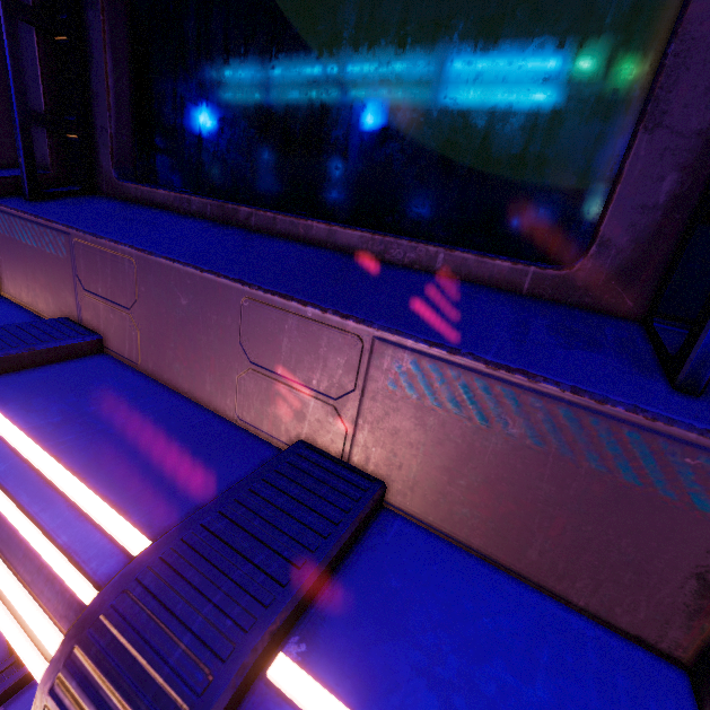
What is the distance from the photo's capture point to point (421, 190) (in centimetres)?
171

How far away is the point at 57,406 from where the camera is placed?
1571 millimetres

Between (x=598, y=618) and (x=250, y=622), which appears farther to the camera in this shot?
(x=598, y=618)

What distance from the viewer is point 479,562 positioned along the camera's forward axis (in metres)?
1.19

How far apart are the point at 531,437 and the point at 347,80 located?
1.81 m

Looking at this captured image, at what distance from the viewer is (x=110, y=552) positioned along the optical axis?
102 cm

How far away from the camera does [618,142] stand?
1.33 meters

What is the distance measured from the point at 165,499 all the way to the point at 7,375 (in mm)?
1214

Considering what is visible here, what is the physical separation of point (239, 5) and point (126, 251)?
4.83 feet

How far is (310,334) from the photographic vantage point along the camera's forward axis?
134 centimetres

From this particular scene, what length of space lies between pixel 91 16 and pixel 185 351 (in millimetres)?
2334

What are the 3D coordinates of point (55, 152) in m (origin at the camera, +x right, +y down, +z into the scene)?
(-2.23, -1.51, 2.69)

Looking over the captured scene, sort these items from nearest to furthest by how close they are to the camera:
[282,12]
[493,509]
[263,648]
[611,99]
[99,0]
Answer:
[263,648]
[493,509]
[611,99]
[282,12]
[99,0]

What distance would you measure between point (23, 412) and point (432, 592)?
5.68 feet

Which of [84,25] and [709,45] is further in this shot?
[84,25]

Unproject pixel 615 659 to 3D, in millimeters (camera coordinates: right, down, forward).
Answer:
(706, 824, 977)

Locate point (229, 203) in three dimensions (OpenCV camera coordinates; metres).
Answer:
(-0.72, -0.87, 2.08)

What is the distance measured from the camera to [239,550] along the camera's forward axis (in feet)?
3.21

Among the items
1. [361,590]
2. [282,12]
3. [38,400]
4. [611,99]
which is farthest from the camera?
[282,12]

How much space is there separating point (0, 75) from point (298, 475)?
3628 mm

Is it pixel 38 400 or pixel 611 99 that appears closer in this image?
pixel 611 99

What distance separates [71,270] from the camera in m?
2.08

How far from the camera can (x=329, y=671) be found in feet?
2.76
